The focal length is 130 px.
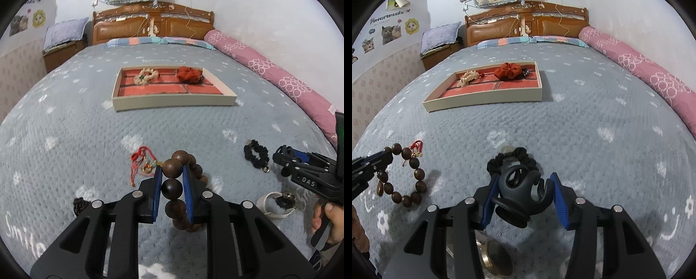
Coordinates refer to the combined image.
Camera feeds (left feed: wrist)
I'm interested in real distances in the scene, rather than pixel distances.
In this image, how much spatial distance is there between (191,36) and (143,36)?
0.657m

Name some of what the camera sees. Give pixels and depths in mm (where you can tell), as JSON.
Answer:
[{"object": "tray", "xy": [172, 101], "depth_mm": 302}, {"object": "bed", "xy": [75, 133], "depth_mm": 224}, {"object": "red scrunchie", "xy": [188, 74], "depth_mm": 391}, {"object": "cream scrunchie", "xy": [146, 75], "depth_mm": 384}, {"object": "red cord charm", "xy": [143, 161]}, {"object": "bead bracelet", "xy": [172, 187]}]

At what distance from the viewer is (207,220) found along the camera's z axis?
6.1cm

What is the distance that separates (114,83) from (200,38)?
1.746 meters

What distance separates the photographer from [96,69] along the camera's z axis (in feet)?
1.692

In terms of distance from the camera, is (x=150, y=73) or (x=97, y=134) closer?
(x=97, y=134)

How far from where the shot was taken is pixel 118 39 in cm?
111.1

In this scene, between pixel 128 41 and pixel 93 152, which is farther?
pixel 128 41

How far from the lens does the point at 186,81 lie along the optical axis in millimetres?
414

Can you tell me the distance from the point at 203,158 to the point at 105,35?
1954 millimetres

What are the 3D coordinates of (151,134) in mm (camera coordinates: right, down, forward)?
(-39, -6, 248)

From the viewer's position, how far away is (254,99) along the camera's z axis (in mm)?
419

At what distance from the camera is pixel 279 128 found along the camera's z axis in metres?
0.313

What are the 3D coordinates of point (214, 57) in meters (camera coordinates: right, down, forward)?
(0.364, -0.681, 0.946)

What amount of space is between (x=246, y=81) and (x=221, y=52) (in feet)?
3.358

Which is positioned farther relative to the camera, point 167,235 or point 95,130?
point 95,130

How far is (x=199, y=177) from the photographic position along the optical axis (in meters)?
0.149

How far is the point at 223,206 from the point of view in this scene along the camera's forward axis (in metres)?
0.062
